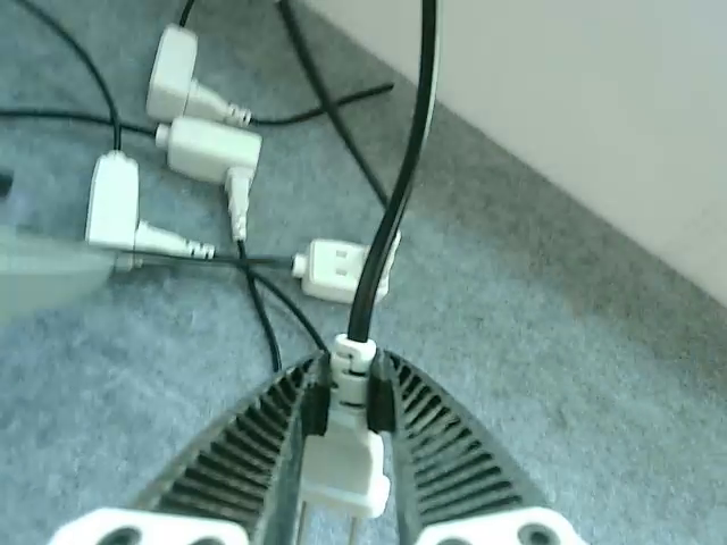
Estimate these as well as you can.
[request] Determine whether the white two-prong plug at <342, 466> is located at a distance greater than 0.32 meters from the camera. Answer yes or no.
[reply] No
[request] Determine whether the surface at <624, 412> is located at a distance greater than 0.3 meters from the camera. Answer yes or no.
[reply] Yes
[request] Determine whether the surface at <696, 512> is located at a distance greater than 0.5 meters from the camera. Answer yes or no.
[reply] No
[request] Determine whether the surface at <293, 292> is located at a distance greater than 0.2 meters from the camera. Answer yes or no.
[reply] Yes
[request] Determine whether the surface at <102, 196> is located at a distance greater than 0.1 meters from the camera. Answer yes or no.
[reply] Yes
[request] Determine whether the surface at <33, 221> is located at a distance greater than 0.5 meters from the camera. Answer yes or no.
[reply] No
